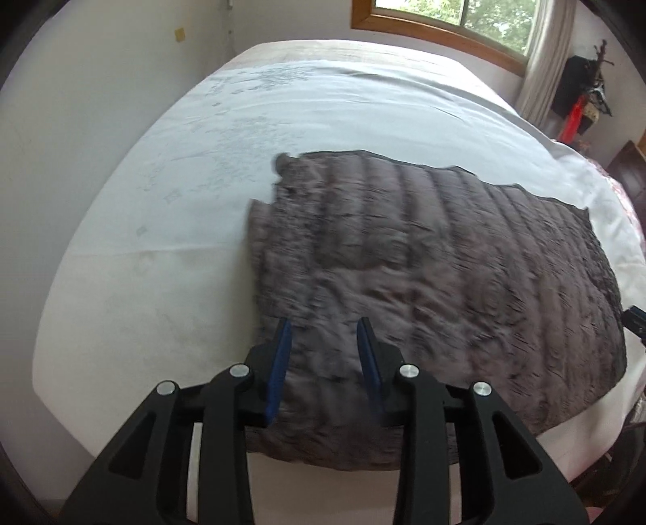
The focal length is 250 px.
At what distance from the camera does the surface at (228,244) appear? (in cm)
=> Looks like 24.2cm.
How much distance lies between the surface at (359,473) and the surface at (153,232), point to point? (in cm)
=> 34.0cm or so.
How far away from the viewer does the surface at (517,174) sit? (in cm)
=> 32.8cm from the camera.
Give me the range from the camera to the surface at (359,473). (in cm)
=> Roughly 13.0cm from the viewpoint.
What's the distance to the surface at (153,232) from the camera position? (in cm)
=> Estimated at 26.4cm.
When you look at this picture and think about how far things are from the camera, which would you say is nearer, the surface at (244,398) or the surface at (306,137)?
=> The surface at (244,398), it seems.
